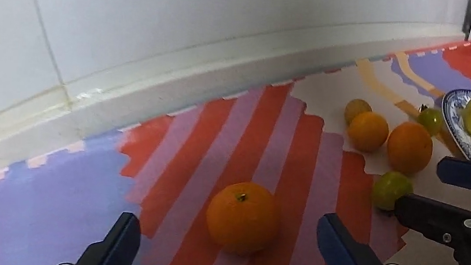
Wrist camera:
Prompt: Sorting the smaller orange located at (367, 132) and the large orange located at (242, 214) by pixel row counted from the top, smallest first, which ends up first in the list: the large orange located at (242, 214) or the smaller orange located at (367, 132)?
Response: the smaller orange

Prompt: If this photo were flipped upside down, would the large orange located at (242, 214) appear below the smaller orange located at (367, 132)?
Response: no

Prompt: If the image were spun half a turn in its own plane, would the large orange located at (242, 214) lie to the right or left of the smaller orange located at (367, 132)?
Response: right

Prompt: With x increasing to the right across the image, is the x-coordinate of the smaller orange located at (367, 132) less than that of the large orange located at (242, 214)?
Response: no

